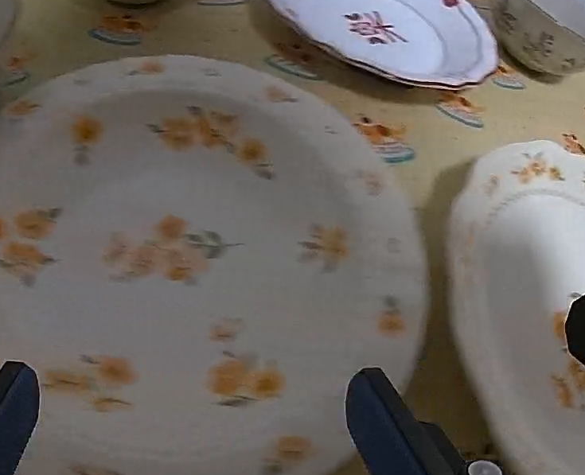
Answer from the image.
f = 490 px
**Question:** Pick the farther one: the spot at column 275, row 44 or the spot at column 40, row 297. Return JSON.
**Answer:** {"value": "spot at column 275, row 44"}

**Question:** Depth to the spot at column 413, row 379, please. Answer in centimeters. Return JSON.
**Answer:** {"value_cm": 20.9}

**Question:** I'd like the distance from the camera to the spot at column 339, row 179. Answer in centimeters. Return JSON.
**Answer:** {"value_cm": 21.6}

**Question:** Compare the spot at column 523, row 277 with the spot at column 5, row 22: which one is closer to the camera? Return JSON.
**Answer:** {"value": "spot at column 5, row 22"}

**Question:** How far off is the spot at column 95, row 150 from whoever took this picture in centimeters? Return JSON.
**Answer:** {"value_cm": 21.1}

